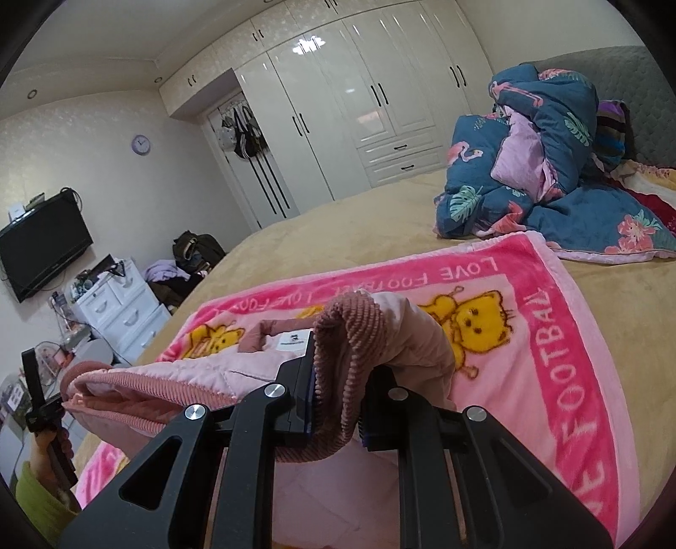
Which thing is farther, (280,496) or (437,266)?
(437,266)

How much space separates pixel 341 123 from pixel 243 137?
1.417m

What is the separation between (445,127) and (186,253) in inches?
104.27

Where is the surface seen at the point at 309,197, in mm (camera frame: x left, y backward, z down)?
(274, -2566, -824)

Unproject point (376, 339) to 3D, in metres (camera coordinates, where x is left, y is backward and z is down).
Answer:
(-0.012, -0.073, 0.018)

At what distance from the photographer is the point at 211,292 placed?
1.041 meters

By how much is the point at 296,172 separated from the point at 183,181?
1318 mm

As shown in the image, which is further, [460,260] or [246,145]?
[246,145]

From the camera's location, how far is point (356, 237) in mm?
949

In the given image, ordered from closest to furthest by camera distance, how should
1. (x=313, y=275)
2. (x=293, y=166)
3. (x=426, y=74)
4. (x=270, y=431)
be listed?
(x=270, y=431)
(x=313, y=275)
(x=426, y=74)
(x=293, y=166)

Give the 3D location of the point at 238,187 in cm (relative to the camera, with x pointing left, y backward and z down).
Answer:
(132.7, -320.0, -122.9)

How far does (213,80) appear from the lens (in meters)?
1.943

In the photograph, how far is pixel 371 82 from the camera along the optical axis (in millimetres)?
1858

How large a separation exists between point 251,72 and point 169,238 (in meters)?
1.859

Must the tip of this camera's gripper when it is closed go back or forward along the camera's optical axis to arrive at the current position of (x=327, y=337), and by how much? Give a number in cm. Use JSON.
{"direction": "back", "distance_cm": 5.5}

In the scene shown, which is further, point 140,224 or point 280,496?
point 140,224

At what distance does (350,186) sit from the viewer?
2.448 meters

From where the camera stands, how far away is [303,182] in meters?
2.490

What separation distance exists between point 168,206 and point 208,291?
5.799 feet

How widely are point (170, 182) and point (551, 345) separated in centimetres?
305.1

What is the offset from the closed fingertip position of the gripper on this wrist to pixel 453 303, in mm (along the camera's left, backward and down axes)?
(-214, -308, 11)

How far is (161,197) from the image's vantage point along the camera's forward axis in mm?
2082

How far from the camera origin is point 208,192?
2806 mm

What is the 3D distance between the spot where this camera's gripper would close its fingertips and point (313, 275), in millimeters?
627

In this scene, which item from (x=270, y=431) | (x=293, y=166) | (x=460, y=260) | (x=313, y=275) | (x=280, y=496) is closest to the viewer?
(x=270, y=431)

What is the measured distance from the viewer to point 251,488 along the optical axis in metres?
0.040

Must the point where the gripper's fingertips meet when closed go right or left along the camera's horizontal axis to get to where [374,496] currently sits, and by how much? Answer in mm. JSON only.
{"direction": "right", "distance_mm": 42}
